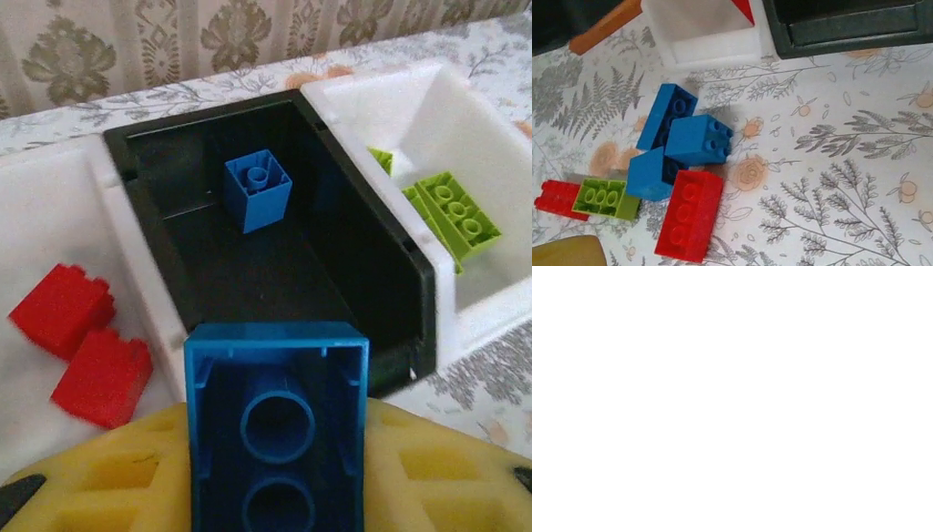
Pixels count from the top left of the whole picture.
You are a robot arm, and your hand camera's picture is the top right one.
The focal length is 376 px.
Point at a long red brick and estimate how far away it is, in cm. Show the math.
Pixel: (689, 214)
Opposite edges: (678, 260), (705, 171)
Apparent size = sqrt((705 - 678)^2 + (260 - 171)^2) = 93 px
True size: about 6.4 cm
Depth = focal length * true size / apparent size = 376 * 6.4 / 93 = 25.9 cm
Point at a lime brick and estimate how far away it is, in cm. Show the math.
Pixel: (606, 197)
Opposite edges: (604, 215), (610, 179)
Apparent size = sqrt((610 - 604)^2 + (215 - 179)^2) = 36 px
True size: about 3.2 cm
Depth = focal length * true size / apparent size = 376 * 3.2 / 36 = 33.4 cm
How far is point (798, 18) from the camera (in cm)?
27.3
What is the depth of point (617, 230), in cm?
33.3
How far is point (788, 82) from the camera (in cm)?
31.1
